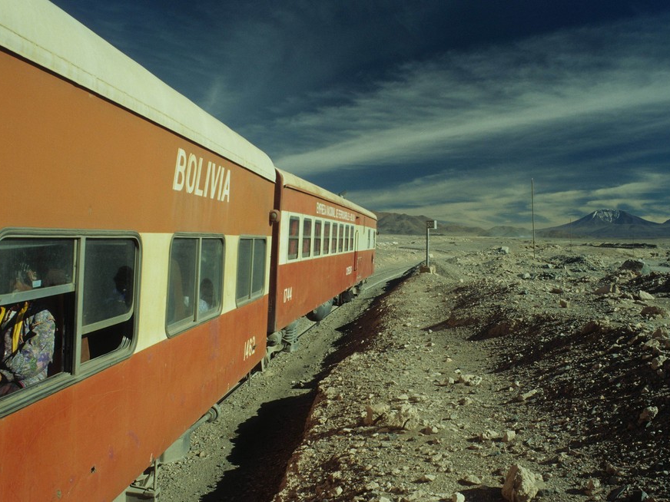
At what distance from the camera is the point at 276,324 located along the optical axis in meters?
7.76

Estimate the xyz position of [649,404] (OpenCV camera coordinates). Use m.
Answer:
(3.14, 1.53, 4.96)

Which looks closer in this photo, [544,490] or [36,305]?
[36,305]

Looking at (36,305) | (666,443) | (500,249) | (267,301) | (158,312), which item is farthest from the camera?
(500,249)

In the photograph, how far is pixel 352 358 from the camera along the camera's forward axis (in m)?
9.41

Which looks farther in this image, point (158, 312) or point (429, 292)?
point (429, 292)

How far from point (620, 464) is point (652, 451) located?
311mm

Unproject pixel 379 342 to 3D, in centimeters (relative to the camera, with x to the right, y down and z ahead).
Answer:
(94, 195, 1044)

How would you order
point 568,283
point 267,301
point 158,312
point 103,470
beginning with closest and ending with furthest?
point 103,470, point 158,312, point 267,301, point 568,283

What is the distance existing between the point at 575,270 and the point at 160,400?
75.1ft

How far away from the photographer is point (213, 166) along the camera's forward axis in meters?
4.46

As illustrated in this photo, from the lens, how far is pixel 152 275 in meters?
3.46

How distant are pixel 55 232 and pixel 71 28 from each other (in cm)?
112

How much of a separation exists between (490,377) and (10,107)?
6.95 m

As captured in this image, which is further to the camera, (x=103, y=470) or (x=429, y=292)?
(x=429, y=292)

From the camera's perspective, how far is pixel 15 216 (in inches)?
85.0

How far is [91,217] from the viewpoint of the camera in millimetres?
2707

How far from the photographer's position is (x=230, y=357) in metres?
5.32

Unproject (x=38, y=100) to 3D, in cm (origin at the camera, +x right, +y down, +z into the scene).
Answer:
(-139, -71, 226)

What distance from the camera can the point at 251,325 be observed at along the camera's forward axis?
6.19 meters

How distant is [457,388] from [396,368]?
4.48ft

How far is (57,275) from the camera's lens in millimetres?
2487

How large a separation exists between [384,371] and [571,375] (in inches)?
109
